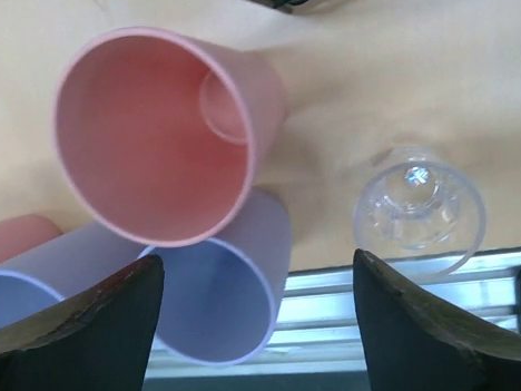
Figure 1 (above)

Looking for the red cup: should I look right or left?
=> left
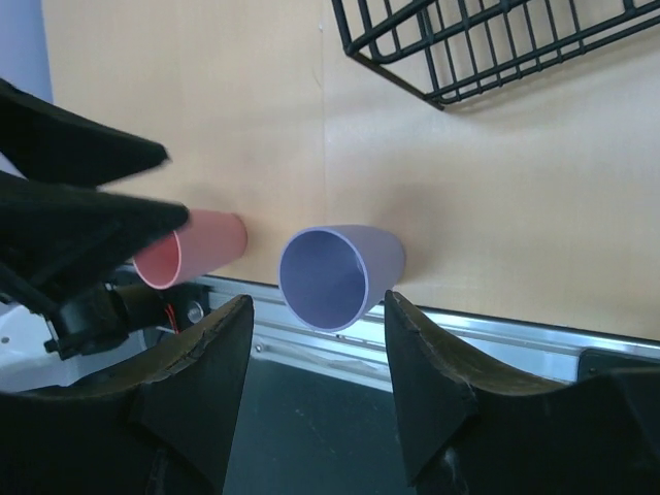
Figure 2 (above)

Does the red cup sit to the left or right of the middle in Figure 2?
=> left
